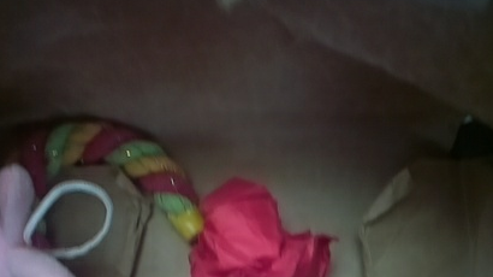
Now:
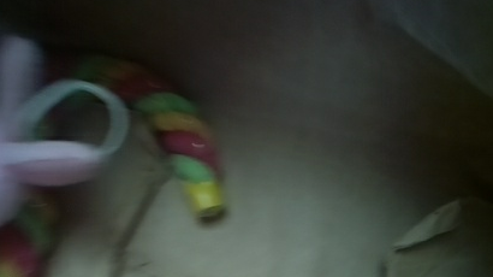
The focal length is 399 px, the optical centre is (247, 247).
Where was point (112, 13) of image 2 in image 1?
[64, 87]
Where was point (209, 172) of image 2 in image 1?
[187, 202]
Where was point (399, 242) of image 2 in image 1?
[367, 216]
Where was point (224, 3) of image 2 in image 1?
[161, 56]
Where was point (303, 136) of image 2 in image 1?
[260, 146]
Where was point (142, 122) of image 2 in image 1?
[119, 173]
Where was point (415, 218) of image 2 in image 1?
[375, 190]
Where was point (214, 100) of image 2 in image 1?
[174, 135]
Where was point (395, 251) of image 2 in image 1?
[364, 225]
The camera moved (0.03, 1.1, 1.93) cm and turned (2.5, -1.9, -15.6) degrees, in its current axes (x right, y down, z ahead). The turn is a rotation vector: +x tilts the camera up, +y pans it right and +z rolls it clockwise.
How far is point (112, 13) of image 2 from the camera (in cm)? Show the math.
Same point in image 1: (64, 87)
Lens distortion: too large to triangulate
Depth ≈ 13.7 cm
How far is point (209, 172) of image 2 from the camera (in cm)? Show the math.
Same point in image 1: (187, 202)
Lens distortion: small
Without the rotation = (187, 202) rotated by (-2.5, 1.9, 15.6) degrees = (212, 207)
Disparity in y = 207 - 172 = 35 px
Pixels from centre = 207 - 247 = -40 px
Depth = (focal length · move down - pixels from centre · move ahead) / disparity = (399 · 1.1 - (-40) · 1.93) / 35 = (438.9 - (-77.2)) / 35 = 516.1 / 35 = 14.7 cm
